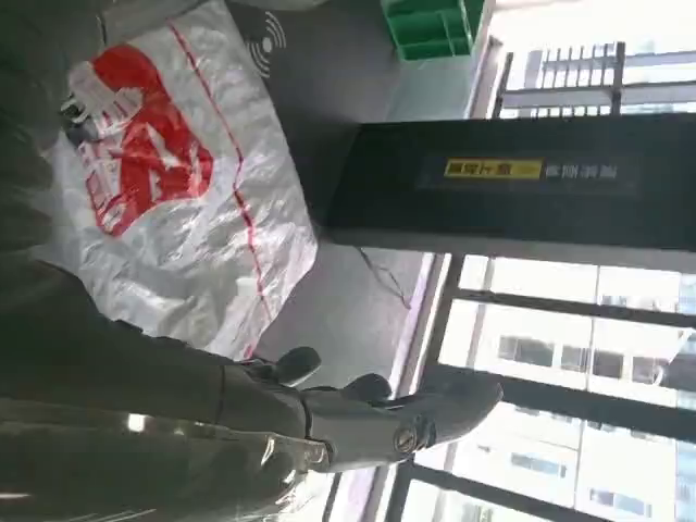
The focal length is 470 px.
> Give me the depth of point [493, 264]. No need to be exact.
327 cm
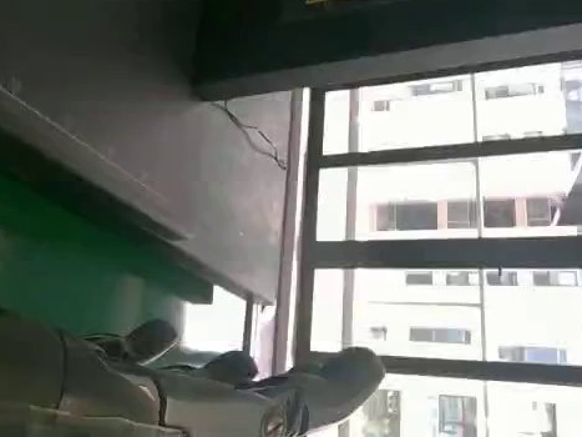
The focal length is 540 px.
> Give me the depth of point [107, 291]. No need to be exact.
51 cm
